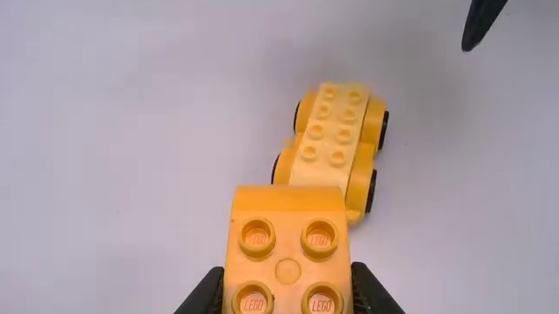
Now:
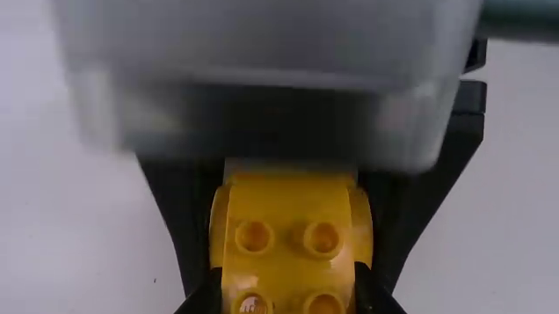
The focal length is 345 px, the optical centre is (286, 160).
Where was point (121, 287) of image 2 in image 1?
[236, 176]
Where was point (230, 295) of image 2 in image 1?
moved
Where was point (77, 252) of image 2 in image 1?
[211, 161]
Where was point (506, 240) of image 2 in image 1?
[471, 148]
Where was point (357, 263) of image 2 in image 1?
on the gripper
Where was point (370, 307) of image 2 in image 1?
on the gripper
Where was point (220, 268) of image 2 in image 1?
on the gripper
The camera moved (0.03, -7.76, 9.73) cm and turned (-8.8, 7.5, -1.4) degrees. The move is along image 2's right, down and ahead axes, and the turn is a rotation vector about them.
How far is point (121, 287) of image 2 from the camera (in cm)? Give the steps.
In image 1: (236, 176)
Lens distortion: small
Without the rotation = (236, 176) rotated by (8.8, -7.5, 1.4) degrees = (189, 121)
Parallax in y = 121 - 287 = -166 px
Pixels from centre = 121 - 160 = -39 px
Depth = (focal length × move down - pixels from centre × move ahead) / parallax = (345 × (-7.76) - (-39) × 9.73) / (-166) = (-2677.2 - (-379.47)) / (-166) = -2297.73 / (-166) = 13.8 cm
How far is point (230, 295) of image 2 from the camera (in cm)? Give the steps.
In image 1: it moved, so can't triangulate
Depth ≈ 8.1 cm
